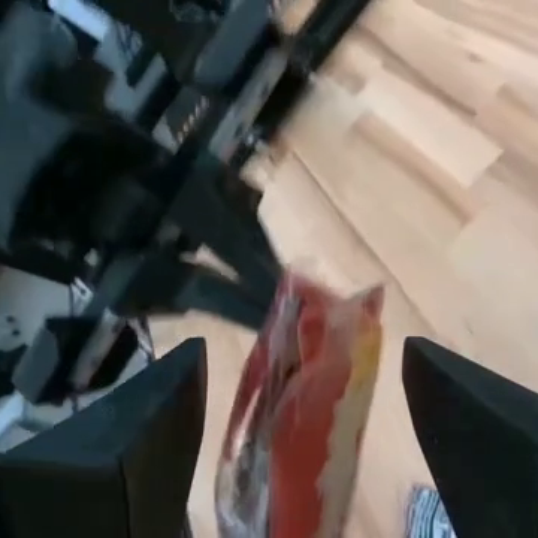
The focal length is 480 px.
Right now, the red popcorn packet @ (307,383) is 0.8 centimeters from the gripper tips.
